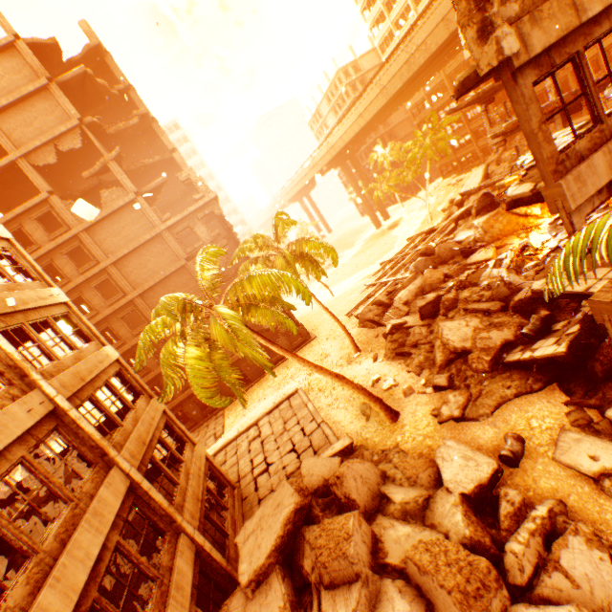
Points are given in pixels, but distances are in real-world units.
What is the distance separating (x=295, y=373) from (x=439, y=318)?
13.3m

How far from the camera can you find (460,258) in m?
22.5

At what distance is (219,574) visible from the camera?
995cm

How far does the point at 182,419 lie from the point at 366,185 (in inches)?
2297

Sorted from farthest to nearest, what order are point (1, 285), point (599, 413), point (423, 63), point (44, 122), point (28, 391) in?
1. point (423, 63)
2. point (44, 122)
3. point (1, 285)
4. point (599, 413)
5. point (28, 391)

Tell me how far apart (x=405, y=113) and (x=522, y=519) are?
80.9 metres

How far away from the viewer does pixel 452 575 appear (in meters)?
6.09

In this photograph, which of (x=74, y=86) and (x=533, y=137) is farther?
(x=74, y=86)

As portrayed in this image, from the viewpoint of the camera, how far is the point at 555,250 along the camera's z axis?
10086 millimetres

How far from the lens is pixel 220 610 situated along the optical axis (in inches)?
352

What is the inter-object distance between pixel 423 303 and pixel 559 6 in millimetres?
12756

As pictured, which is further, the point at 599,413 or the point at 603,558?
the point at 599,413

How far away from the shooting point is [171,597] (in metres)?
7.60

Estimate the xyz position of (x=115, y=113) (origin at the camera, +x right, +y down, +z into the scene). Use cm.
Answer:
(-1818, -1836, 2916)

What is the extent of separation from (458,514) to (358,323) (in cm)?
1770

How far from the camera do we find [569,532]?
688cm

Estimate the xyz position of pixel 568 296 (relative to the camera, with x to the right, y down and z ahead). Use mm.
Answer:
(6936, -240, 8086)

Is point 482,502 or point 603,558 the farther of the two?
point 482,502

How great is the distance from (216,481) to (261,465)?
262 cm

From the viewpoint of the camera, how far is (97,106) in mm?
26531

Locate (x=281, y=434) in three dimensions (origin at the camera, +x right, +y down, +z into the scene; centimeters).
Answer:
(-139, 732, 1741)

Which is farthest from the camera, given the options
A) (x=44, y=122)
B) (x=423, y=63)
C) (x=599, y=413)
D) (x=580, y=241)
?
(x=423, y=63)

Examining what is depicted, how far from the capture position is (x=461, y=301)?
1527 centimetres
